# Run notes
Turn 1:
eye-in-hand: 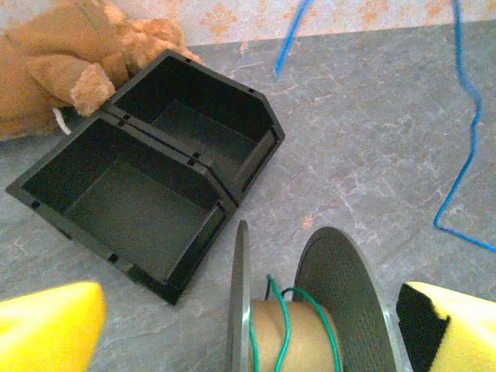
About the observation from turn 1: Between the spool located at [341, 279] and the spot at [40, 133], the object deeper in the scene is the spot at [40, 133].
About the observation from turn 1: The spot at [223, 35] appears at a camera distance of 511 mm.
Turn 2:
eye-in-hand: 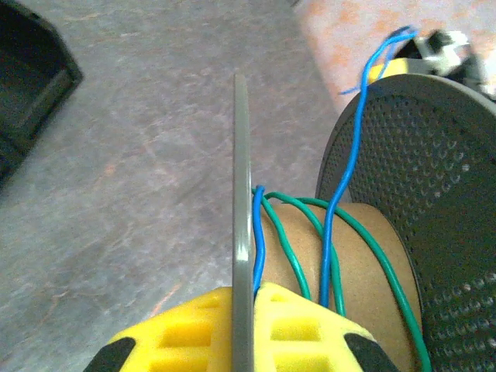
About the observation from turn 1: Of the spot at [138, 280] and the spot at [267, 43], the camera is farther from the spot at [267, 43].
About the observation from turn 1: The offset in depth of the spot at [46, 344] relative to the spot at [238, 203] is -267 mm.
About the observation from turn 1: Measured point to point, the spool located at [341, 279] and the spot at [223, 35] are 460 mm apart.
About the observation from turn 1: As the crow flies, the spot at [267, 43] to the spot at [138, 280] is 446 mm.
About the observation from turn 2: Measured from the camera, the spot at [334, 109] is 739 mm away.
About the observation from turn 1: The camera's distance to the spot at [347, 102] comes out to 477 mm.
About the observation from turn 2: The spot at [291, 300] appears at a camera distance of 78 mm.
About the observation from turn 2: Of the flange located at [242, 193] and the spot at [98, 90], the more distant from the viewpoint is the spot at [98, 90].
